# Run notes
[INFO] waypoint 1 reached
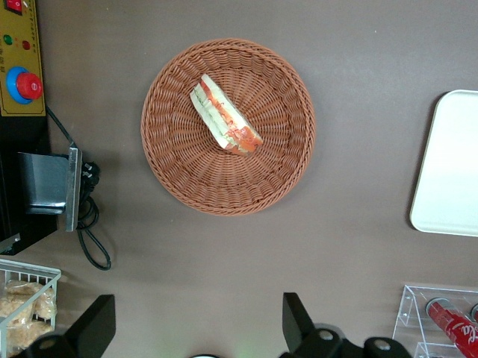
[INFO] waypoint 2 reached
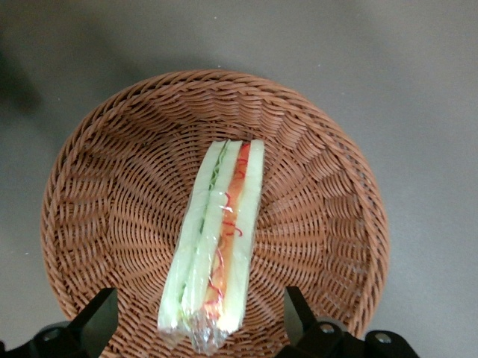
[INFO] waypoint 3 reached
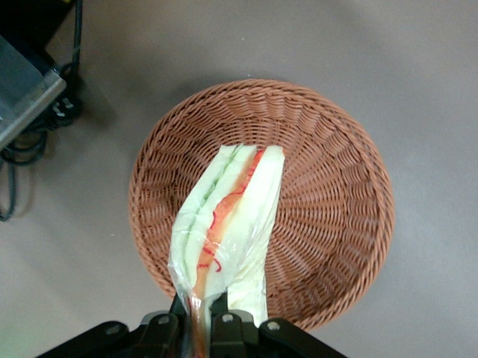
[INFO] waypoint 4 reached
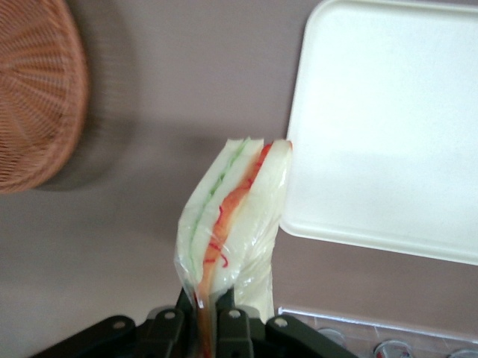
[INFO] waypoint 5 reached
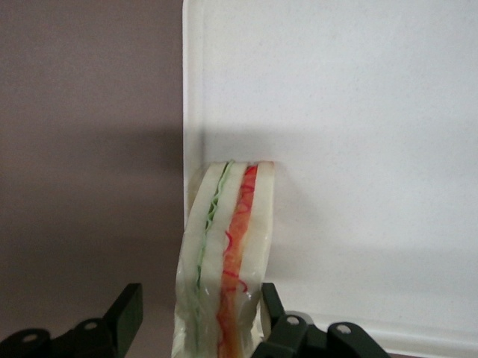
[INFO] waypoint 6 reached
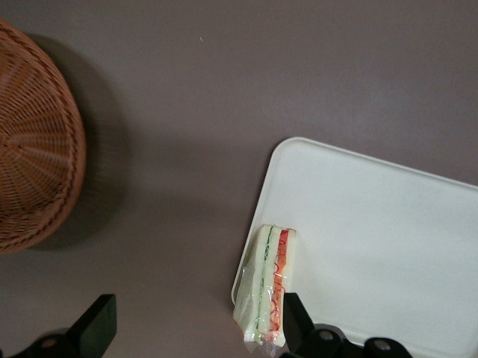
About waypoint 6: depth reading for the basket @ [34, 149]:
39 centimeters
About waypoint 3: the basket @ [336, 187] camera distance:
34 centimeters
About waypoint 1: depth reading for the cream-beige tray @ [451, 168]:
54 centimeters
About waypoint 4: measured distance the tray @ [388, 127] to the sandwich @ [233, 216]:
26 centimeters
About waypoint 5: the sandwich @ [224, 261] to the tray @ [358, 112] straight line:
13 centimeters
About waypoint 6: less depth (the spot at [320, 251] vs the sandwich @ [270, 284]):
The sandwich @ [270, 284]
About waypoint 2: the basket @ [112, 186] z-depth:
28 centimeters
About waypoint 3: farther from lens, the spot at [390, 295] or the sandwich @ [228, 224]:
The spot at [390, 295]
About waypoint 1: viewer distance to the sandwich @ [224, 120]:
43 centimeters
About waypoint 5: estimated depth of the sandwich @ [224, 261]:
15 centimeters
